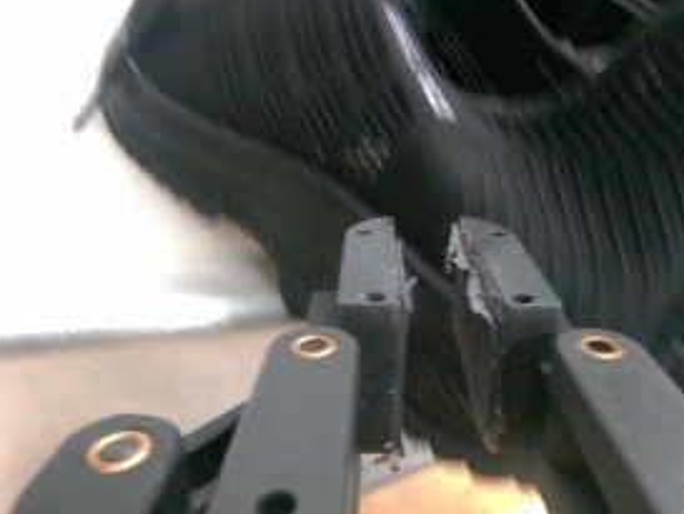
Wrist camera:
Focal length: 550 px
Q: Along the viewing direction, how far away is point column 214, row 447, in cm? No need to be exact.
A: approx. 7 centimeters
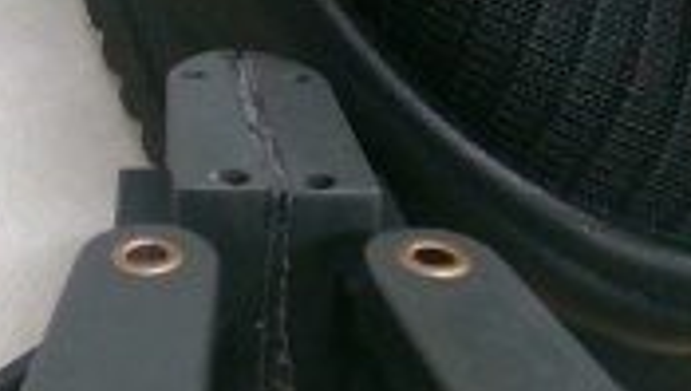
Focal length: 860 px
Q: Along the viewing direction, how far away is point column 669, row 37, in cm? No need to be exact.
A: approx. 13 centimeters
